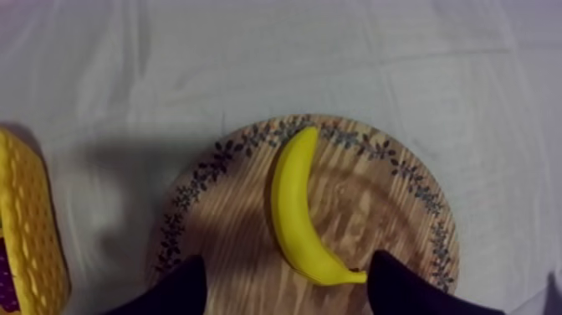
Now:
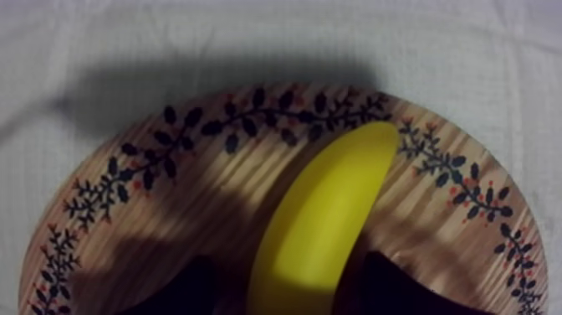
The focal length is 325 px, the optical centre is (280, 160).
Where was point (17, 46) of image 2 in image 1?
[115, 125]
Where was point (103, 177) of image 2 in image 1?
[192, 181]
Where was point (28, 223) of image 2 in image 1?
[146, 221]
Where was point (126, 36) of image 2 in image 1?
[185, 109]
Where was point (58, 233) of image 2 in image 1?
[170, 217]
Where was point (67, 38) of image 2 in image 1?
[149, 116]
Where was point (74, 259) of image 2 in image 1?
[182, 228]
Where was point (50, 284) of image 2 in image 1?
[167, 250]
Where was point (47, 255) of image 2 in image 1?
[164, 232]
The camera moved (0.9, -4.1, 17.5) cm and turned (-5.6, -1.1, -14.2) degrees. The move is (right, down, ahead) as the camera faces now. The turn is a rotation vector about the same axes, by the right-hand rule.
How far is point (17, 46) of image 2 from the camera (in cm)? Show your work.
In image 1: (115, 125)
Lens distortion: too large to triangulate
Depth by eye ≈ 14.5 cm
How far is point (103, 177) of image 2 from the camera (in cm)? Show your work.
In image 1: (192, 181)
Lens distortion: too large to triangulate
Depth by eye ≈ 14.6 cm
